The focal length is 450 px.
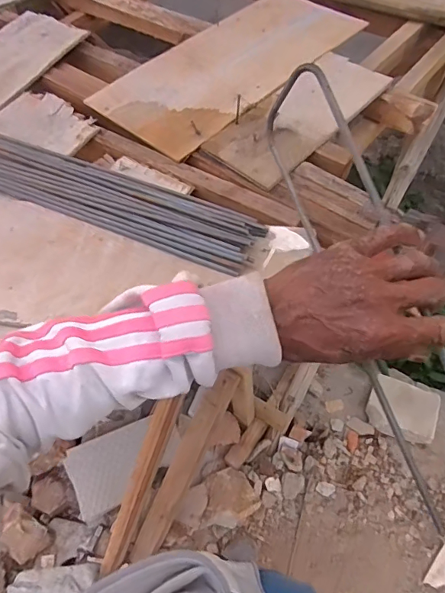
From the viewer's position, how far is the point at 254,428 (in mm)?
1458

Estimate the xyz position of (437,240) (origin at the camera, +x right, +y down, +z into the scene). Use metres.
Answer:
(0.294, -0.076, 0.619)

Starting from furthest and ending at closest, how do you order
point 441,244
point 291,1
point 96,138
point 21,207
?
point 291,1 → point 96,138 → point 21,207 → point 441,244

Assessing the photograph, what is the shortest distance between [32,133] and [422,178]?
1494 mm

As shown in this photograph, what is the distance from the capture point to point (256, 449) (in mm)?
1448

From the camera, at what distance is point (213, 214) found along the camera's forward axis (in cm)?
66.5

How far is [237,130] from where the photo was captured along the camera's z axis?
77.2 centimetres

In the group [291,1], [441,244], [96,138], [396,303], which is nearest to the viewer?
[396,303]

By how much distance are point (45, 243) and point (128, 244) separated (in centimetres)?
12.2

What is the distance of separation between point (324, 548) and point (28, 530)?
0.83 m

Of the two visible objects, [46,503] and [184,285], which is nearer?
[184,285]

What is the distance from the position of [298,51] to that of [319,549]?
1.32 m

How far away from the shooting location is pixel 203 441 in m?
1.19

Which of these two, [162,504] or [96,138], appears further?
[162,504]

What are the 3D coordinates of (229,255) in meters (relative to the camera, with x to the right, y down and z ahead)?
(0.009, -0.057, 0.621)

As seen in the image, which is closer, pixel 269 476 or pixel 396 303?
pixel 396 303

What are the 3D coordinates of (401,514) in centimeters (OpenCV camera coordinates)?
(53.2, 65.0, 136.6)

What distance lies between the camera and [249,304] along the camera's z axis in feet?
1.05

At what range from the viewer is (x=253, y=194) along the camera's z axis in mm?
703

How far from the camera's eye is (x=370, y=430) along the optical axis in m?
1.48

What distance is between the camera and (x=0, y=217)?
683mm

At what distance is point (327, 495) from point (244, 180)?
42.09 inches

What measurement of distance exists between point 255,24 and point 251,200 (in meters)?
0.51
